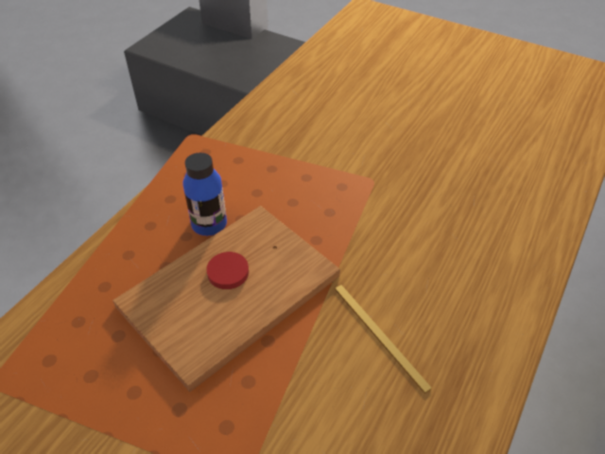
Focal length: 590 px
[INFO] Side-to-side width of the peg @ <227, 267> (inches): 1.8
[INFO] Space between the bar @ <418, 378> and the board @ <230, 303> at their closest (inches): 0.4
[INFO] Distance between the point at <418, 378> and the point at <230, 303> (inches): 8.1
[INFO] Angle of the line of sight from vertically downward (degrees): 43
